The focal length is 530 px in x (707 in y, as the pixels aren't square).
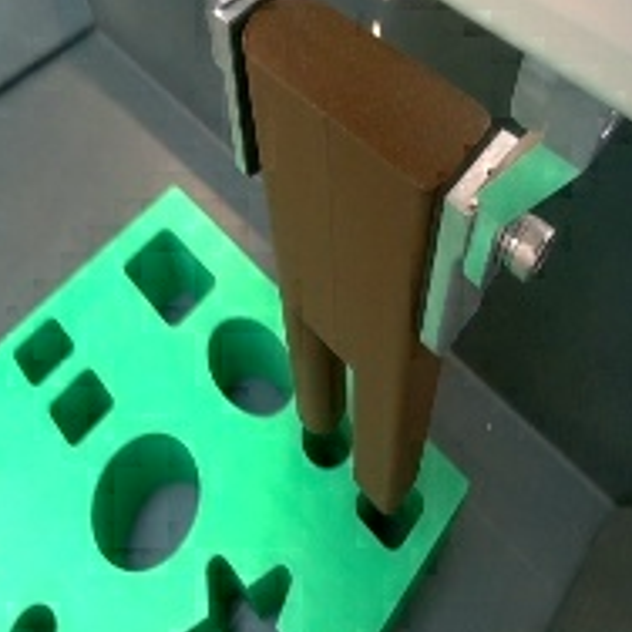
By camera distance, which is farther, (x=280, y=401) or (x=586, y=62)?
(x=280, y=401)

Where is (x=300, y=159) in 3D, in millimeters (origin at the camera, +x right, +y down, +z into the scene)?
(-4, -29, 132)

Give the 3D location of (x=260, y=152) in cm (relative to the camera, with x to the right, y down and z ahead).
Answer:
(-1.5, -3.4, 14.5)

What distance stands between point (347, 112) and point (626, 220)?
16.5cm

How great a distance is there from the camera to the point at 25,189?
42.4cm

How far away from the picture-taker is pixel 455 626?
0.27 meters

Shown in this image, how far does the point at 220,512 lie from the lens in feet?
0.82

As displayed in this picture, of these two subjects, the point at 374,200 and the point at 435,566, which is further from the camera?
the point at 435,566

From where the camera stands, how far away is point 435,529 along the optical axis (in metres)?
0.24

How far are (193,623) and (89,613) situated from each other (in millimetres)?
47

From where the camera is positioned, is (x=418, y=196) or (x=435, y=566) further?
(x=435, y=566)

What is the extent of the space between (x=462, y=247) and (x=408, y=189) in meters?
0.01

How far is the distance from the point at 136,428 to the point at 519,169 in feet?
0.74

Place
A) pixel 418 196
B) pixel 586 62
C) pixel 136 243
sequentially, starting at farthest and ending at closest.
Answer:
1. pixel 136 243
2. pixel 418 196
3. pixel 586 62

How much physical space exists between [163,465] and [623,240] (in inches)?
9.62

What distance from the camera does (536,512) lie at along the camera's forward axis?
11.53 inches

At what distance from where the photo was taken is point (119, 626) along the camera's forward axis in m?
0.23

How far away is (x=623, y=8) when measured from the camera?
6.5 centimetres

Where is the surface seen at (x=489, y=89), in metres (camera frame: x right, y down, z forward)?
(0.081, -0.080, 0.247)

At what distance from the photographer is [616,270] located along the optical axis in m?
0.24

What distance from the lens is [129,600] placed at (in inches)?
9.15

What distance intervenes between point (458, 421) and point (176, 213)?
0.664 ft

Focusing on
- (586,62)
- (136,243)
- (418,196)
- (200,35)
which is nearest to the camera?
(586,62)
